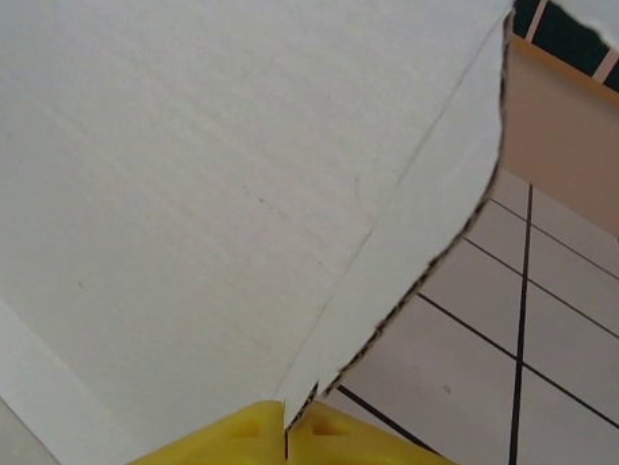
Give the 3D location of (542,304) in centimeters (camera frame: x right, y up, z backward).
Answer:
(15.8, -4.9, -37.3)

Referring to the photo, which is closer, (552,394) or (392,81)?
(392,81)

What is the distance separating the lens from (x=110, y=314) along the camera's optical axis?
0.12 metres

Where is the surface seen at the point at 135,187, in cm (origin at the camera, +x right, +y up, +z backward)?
(-3.5, 0.9, -10.5)

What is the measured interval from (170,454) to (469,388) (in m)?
0.23

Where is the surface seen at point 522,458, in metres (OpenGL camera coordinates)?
(0.097, -0.104, -0.249)

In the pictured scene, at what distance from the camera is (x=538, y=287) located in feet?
1.28

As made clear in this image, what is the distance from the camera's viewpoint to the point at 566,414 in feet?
0.95

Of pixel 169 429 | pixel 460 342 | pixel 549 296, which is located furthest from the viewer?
pixel 549 296

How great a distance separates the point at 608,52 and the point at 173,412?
1.674 ft

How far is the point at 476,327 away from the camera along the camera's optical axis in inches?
12.37

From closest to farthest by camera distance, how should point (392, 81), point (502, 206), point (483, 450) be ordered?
point (392, 81) < point (483, 450) < point (502, 206)

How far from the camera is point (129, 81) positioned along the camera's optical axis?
0.10m

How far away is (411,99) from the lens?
71mm

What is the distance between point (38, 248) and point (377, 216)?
3.74 inches

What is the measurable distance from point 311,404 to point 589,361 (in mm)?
316

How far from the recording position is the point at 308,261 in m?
0.09

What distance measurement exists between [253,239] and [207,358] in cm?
3.3

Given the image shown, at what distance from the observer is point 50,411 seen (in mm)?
153

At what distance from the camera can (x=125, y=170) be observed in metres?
0.10

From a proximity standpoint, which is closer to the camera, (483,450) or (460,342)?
(483,450)

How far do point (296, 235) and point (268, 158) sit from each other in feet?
0.04

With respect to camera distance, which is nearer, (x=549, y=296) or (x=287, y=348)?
(x=287, y=348)
